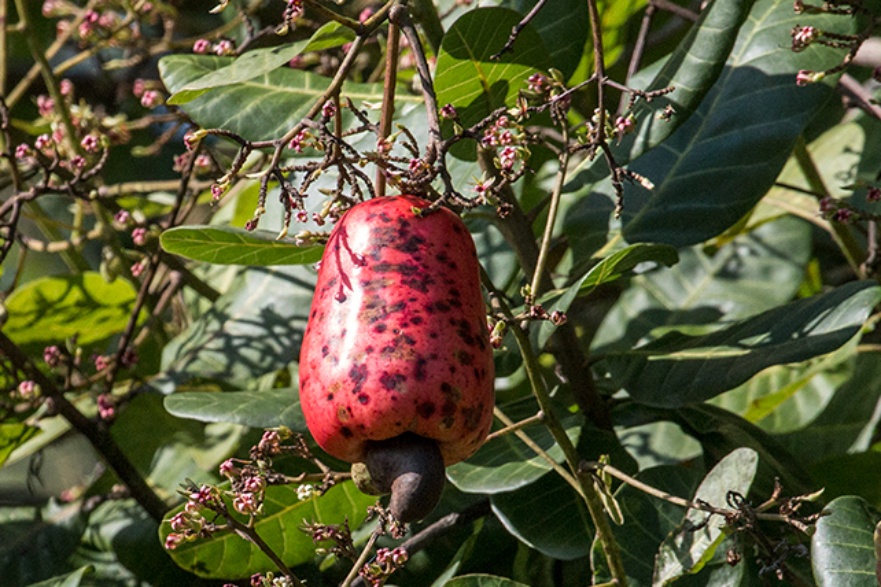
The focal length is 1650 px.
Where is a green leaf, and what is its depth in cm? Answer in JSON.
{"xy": [740, 347], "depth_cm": 62.4}
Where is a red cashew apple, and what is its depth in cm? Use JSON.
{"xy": [400, 350], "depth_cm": 48.8}
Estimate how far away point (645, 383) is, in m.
0.648
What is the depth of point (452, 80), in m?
0.573
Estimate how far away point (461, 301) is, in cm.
50.6
